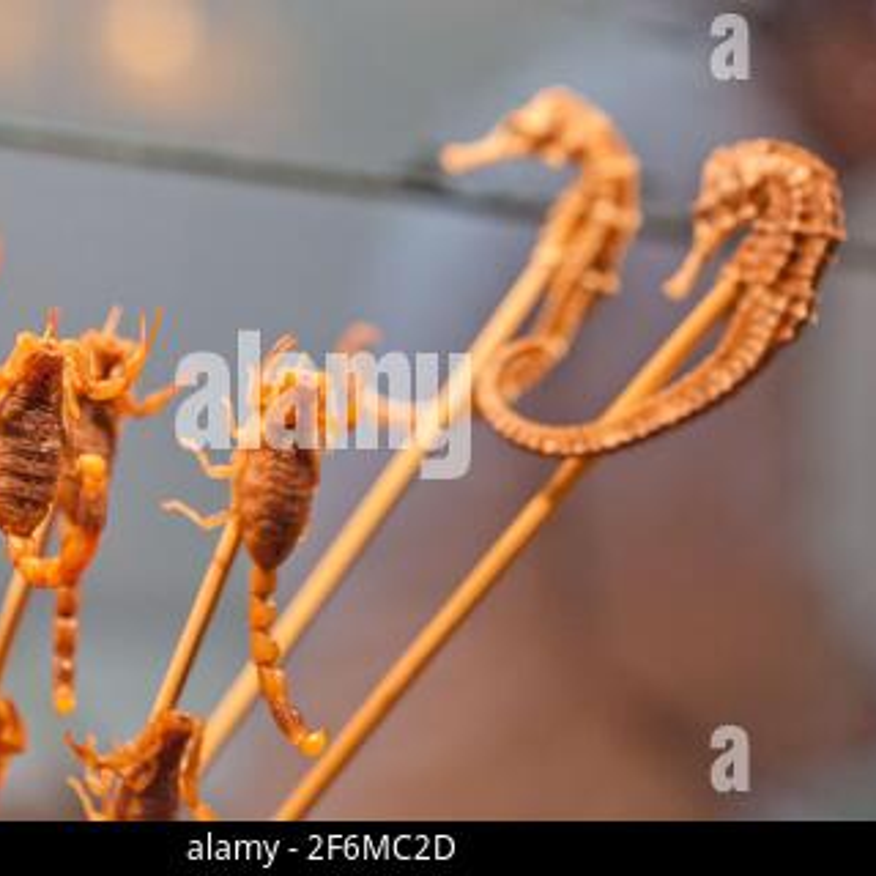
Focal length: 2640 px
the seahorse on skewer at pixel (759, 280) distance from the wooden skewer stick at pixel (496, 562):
4.8 cm
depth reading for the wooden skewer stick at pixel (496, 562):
33.0 cm
